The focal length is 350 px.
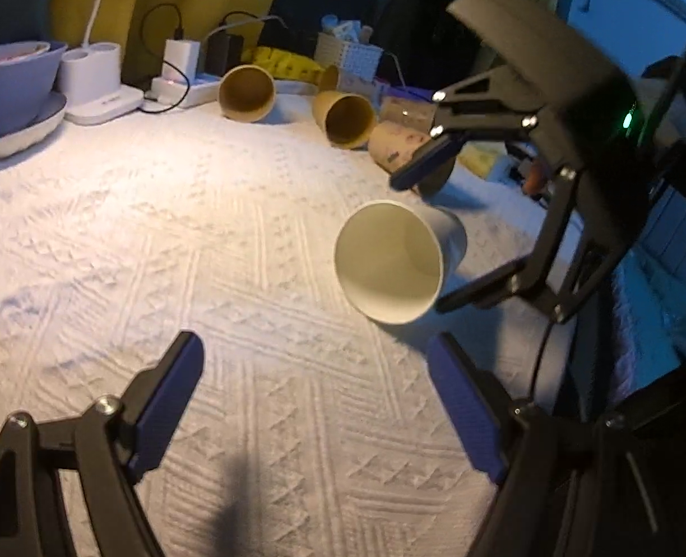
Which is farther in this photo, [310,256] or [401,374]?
[310,256]

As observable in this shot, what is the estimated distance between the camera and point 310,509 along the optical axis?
0.116m

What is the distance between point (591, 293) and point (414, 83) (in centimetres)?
122.0

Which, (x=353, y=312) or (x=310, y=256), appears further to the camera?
(x=310, y=256)

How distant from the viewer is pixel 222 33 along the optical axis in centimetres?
37.5

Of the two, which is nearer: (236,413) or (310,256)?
(236,413)

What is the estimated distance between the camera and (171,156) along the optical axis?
0.881 ft

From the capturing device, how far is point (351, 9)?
67.2cm

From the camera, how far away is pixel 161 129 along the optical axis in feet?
0.991

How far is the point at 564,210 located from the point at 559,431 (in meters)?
0.110

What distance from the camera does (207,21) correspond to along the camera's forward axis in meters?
0.357

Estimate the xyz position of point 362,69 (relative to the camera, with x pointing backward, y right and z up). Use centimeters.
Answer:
(-55.0, 4.3, 38.3)

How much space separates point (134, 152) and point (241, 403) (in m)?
0.248

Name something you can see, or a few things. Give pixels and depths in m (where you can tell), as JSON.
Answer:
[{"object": "white plate", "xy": [1, 144]}, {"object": "white textured tablecloth", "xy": [91, 250], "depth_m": 0.164}, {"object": "power strip", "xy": [201, 91], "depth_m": 0.370}, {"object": "cup", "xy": [391, 261], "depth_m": 0.218}]

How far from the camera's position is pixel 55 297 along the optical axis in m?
0.133

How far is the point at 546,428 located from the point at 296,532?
0.324ft

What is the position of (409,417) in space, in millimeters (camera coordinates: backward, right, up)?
(-166, 35, -72)

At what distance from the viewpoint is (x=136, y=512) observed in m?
0.044
